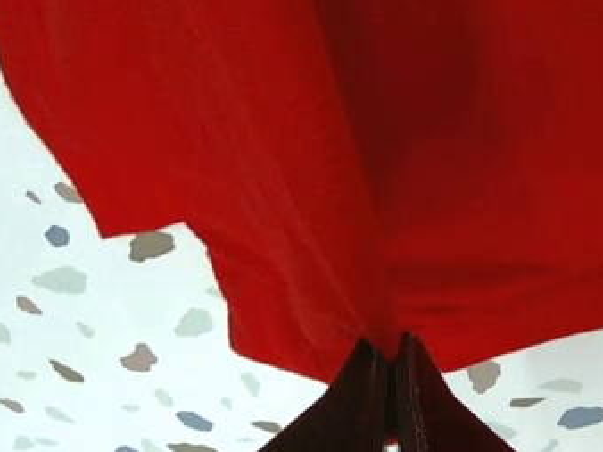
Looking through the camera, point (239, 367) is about 26.4 cm away.
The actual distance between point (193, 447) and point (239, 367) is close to 6.8 cm.
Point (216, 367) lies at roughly 26.7 cm from the camera.
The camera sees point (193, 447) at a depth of 31.0 cm.
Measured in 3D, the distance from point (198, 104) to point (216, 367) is 12.1 cm.
